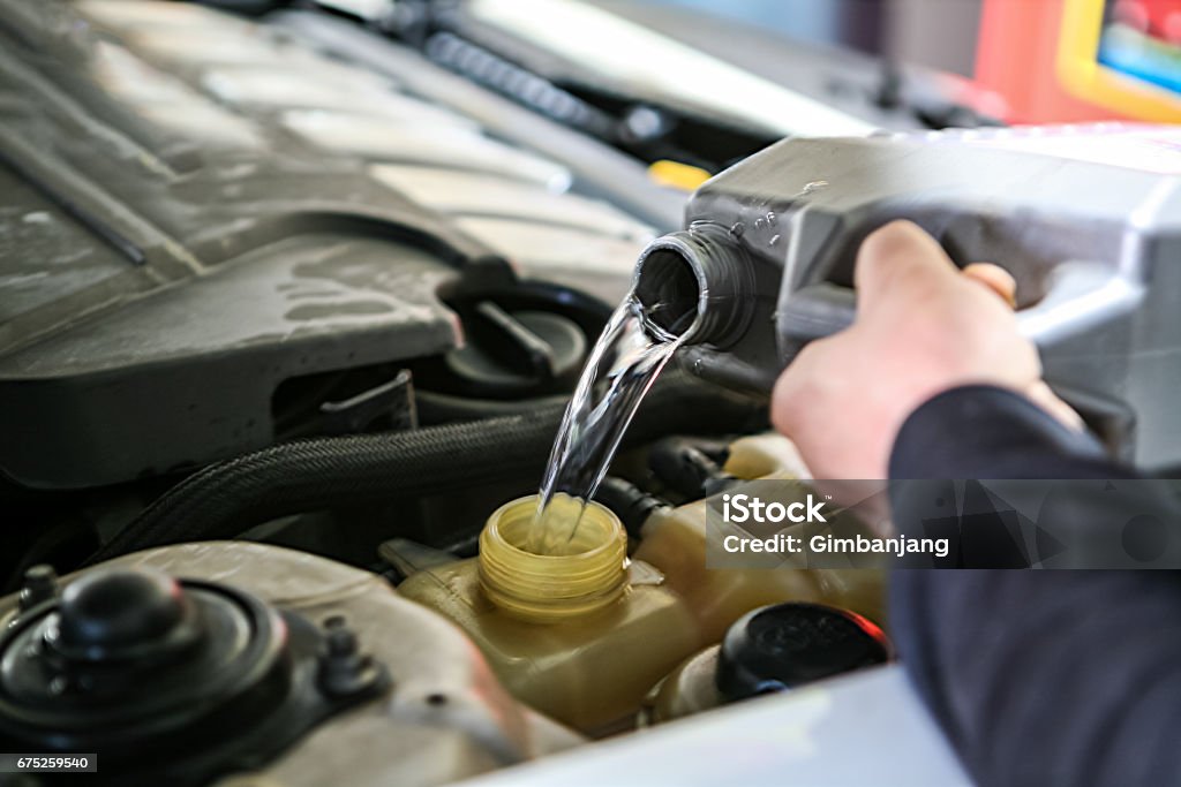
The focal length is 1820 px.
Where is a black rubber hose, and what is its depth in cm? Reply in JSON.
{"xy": [399, 463], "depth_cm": 78.4}
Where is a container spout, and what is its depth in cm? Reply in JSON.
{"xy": [694, 287], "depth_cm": 73.0}
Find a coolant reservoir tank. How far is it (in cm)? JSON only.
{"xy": [563, 618], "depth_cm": 69.4}
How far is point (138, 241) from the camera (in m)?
0.876
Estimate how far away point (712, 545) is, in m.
0.741
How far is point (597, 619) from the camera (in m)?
0.698
